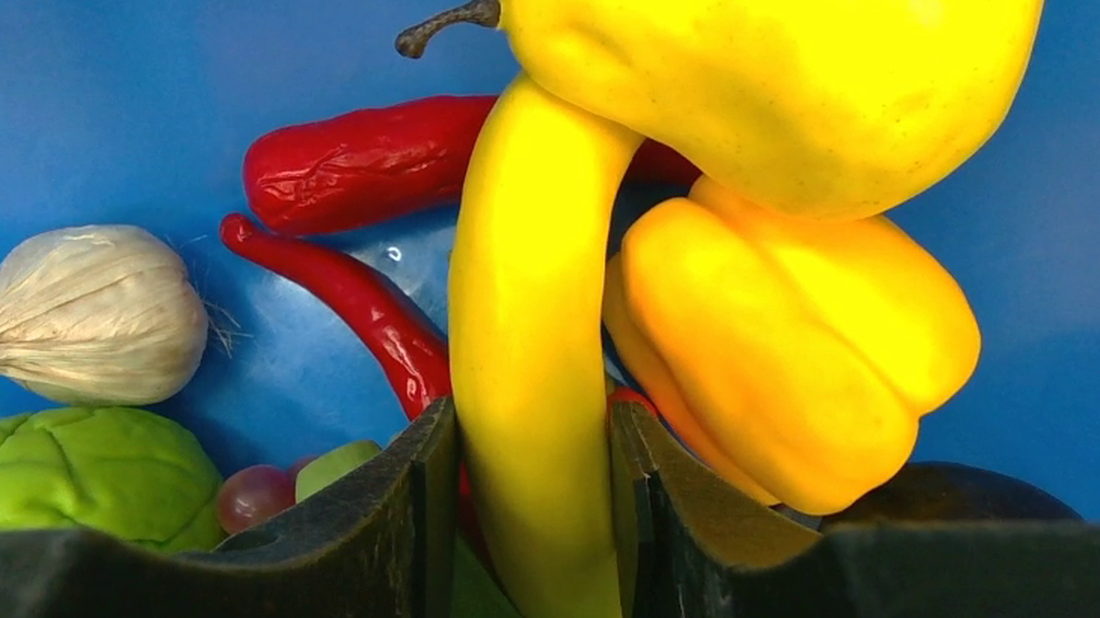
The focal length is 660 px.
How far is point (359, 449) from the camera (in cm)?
15.1
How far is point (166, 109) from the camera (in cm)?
18.5
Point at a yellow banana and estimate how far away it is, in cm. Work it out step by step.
Location: (531, 341)
Opposite edges: (451, 371), (606, 378)
Apparent size = sqrt((606 - 451)^2 + (378 - 371)^2) = 155 px
Physical size ≈ 3.1 cm
Depth = focal length * physical size / apparent size = 660 * 3.1 / 155 = 13.2 cm
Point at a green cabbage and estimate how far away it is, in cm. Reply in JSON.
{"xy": [62, 469], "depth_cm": 13.2}
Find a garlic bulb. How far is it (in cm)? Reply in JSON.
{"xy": [79, 312], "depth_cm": 14.7}
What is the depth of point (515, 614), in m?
0.132
